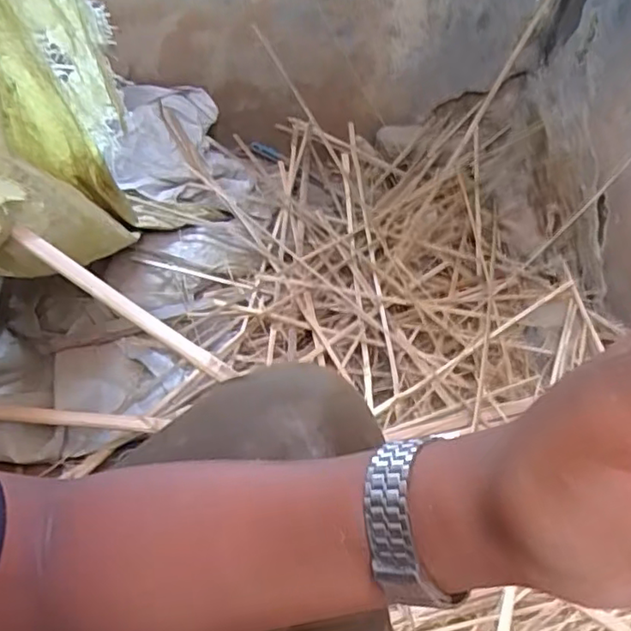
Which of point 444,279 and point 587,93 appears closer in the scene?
point 444,279

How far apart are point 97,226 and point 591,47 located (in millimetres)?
1071

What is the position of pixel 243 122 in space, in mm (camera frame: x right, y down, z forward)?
(-167, -453, 1431)

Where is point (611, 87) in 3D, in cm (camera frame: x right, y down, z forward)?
(64.5, -49.6, 131.6)

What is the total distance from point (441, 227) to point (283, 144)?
0.453m

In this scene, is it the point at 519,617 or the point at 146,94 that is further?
the point at 146,94

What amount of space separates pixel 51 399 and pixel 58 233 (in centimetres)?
31.1

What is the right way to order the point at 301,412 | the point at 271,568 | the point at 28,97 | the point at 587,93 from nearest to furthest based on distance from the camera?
1. the point at 271,568
2. the point at 301,412
3. the point at 28,97
4. the point at 587,93

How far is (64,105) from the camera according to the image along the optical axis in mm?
817

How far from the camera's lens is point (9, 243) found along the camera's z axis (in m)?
0.602

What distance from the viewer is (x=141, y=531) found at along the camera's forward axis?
0.263 m

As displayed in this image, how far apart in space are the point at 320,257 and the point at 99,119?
428 mm

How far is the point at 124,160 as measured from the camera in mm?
1207

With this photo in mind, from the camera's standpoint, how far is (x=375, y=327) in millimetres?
1033

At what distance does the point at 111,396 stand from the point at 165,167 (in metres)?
0.504

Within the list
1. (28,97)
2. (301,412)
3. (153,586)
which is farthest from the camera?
(28,97)

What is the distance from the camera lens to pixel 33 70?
75.9cm

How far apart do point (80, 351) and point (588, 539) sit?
3.072ft

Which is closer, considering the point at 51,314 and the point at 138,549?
the point at 138,549

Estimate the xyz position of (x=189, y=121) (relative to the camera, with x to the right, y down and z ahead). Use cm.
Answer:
(-26.1, -40.1, 126.4)

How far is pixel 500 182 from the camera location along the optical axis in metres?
1.533

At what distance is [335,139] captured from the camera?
1405 millimetres

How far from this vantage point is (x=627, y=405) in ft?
0.420
